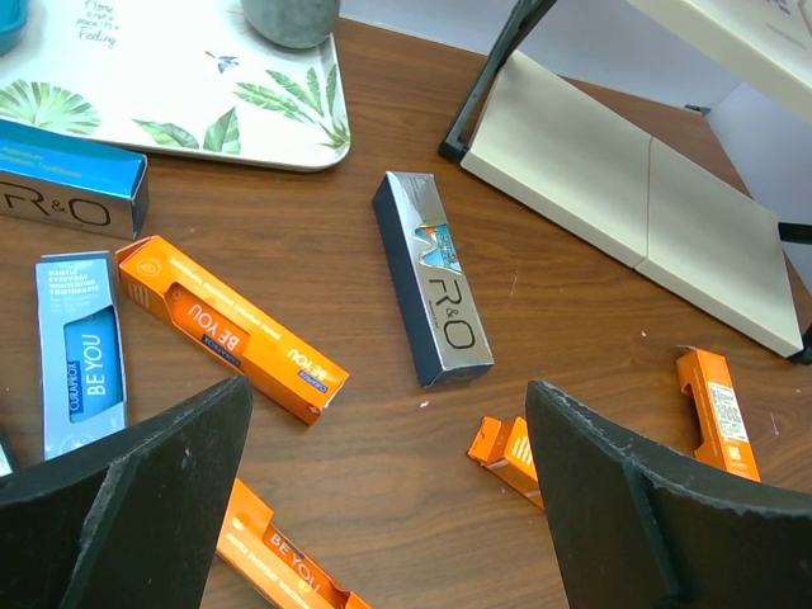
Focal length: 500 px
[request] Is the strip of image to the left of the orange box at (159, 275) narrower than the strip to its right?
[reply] yes
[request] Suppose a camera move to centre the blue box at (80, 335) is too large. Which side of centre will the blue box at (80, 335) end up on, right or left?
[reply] right
